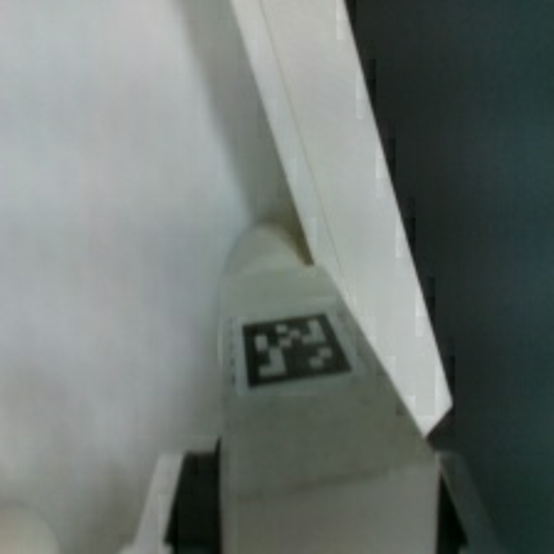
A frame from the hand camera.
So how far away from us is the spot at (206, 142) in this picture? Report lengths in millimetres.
138 mm
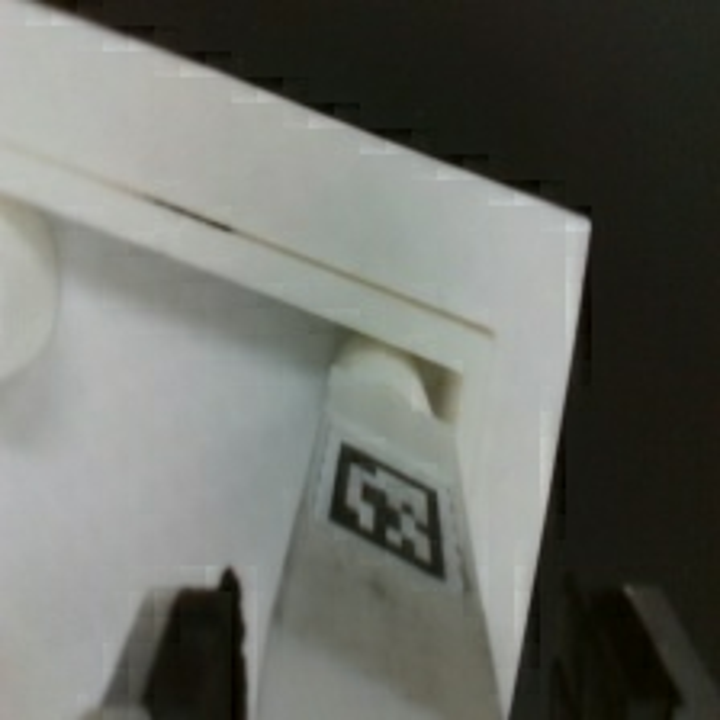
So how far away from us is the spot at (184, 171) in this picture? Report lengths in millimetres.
126 mm
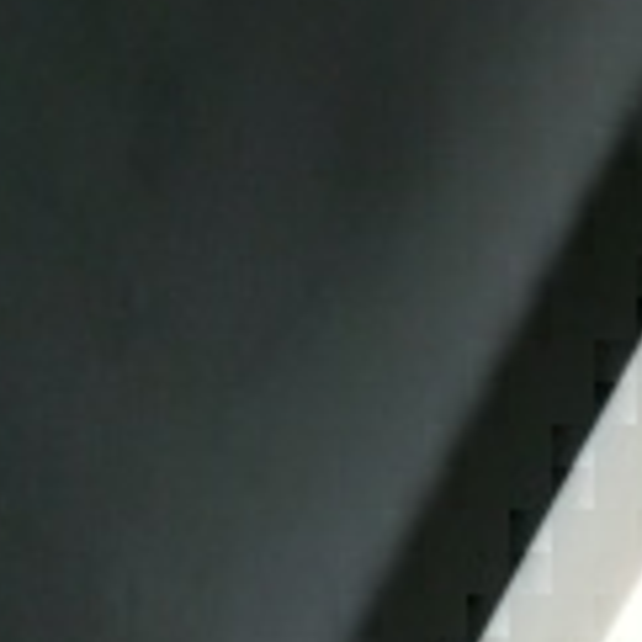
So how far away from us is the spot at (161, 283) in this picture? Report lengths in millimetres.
146 mm
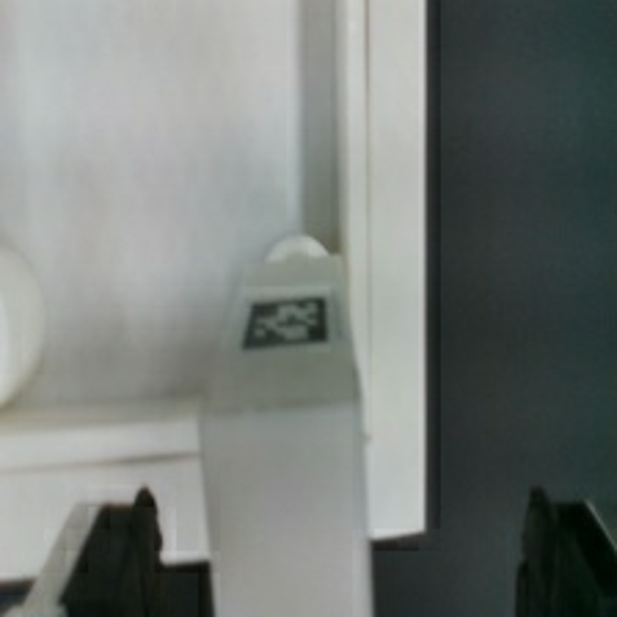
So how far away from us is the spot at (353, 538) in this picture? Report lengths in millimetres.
85 mm
